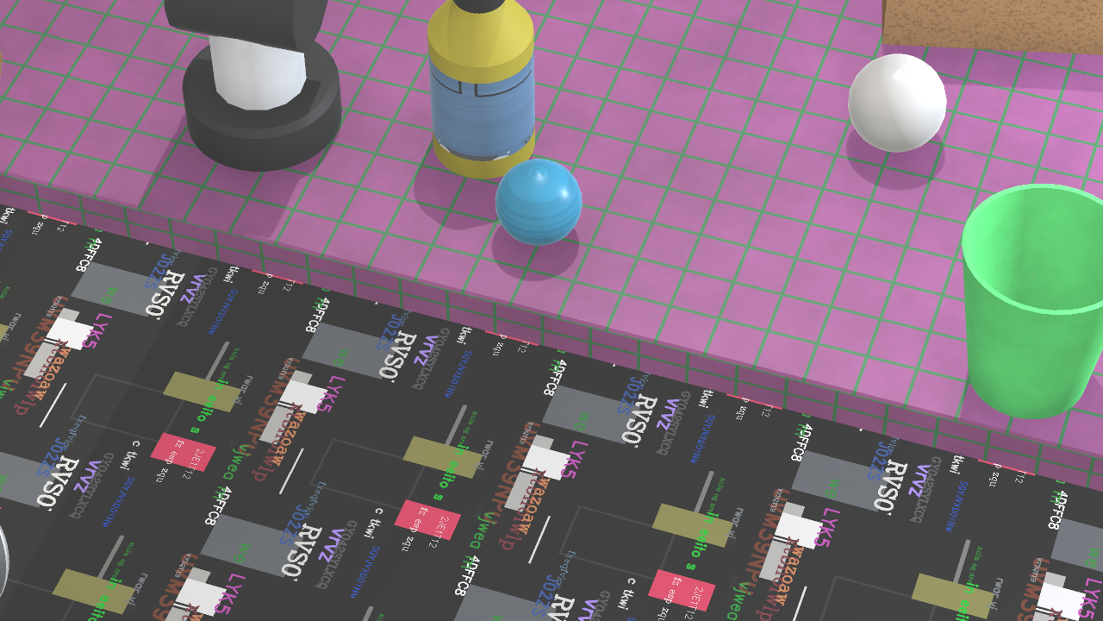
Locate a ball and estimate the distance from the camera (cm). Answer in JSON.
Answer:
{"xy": [539, 202], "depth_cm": 162.5}

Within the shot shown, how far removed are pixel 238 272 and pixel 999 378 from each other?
1067 mm

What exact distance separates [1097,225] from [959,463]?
0.824 m

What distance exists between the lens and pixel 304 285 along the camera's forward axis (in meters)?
2.483

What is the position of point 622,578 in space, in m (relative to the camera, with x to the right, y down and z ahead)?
(0.056, 0.209, 2.283)

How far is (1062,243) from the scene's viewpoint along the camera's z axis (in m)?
1.570

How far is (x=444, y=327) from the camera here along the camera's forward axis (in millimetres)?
2452

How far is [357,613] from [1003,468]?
0.532 meters

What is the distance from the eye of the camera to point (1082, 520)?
2317mm

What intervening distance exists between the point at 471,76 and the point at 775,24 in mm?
236

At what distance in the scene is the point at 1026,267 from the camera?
1585 mm

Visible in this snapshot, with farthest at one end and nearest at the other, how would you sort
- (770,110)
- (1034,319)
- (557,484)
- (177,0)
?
(557,484), (770,110), (177,0), (1034,319)

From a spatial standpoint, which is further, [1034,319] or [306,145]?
[306,145]

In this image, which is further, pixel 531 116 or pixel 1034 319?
pixel 531 116

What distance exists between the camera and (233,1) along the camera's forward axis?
1612mm

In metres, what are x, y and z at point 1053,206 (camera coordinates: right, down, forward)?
(0.267, -0.055, 1.556)

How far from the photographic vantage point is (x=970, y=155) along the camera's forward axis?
5.596ft

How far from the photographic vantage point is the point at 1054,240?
1571 millimetres
